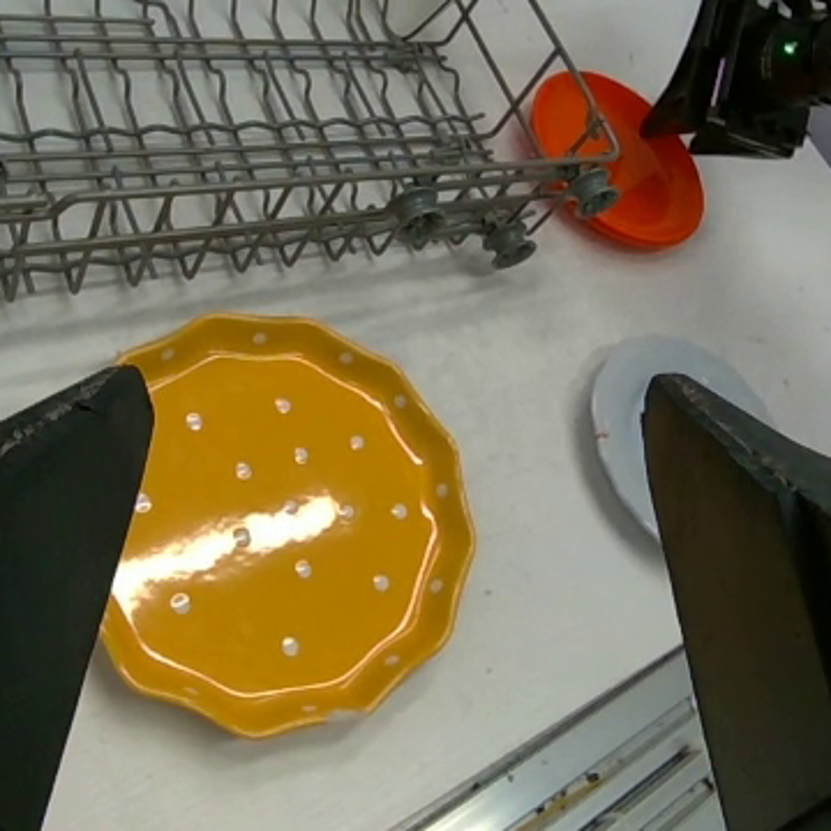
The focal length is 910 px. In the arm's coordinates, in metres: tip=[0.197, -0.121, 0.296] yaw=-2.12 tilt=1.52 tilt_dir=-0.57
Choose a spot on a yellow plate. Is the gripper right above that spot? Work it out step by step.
Yellow plate: pixel (294, 564)
Where the gripper would land: (96, 708)
Gap right in the picture ~ 0.074 m
Gap up in the picture ~ 0.067 m
Picture right, in the arm's axes = (cos(yaw), sin(yaw)) = (cos(-2.12), sin(-2.12)) = (-0.522, -0.853)
Picture up, in the arm's axes = (-sin(yaw), cos(yaw)) = (0.853, -0.522)
Move = gap right * picture right + gap up * picture up = 0.074 * (-0.522, -0.853) + 0.067 * (0.853, -0.522) = (0.019, -0.098) m
New position = tip + move = (0.197, -0.121) + (0.019, -0.098) = (0.216, -0.219) m
Distance to move = sqrt(0.019**2 + (-0.098)**2) = 0.100 m
Lined up (within 0.02 m)? 0.100 >= 0.02, so no
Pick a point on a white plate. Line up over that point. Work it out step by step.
White plate: pixel (617, 398)
Where the gripper would land: (96, 708)
Gap right in the picture ~ 0.260 m
Gap up in the picture ~ 0.194 m
Picture right, in the arm's axes = (cos(yaw), sin(yaw)) = (cos(-2.12), sin(-2.12)) = (-0.522, -0.853)
Picture up, in the arm's axes = (-sin(yaw), cos(yaw)) = (0.853, -0.522)
Move = gap right * picture right + gap up * picture up = 0.260 * (-0.522, -0.853) + 0.194 * (0.853, -0.522) = (0.030, -0.323) m
New position = tip + move = (0.197, -0.121) + (0.030, -0.323) = (0.227, -0.444) m
Distance to move = sqrt(0.030**2 + (-0.323)**2) = 0.324 m
Lined up to begin with (within 0.02 m)? 0.324 >= 0.02, so no
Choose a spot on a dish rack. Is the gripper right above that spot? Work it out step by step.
Dish rack: pixel (84, 45)
Where the gripper would land: (96, 708)
Gap right in the picture ~ -0.084 m
Gap up in the picture ~ 0.344 m
Picture right, in the arm's axes = (cos(yaw), sin(yaw)) = (cos(-2.12), sin(-2.12)) = (-0.522, -0.853)
Picture up, in the arm's axes = (-sin(yaw), cos(yaw)) = (0.853, -0.522)
Move = gap right * picture right + gap up * picture up = -0.084 * (-0.522, -0.853) + 0.344 * (0.853, -0.522) = (0.337, -0.108) m
New position = tip + move = (0.197, -0.121) + (0.337, -0.108) = (0.534, -0.229) m
Distance to move = sqrt(0.337**2 + (-0.108)**2) = 0.354 m
Lined up (within 0.02 m)? 0.354 >= 0.02, so no
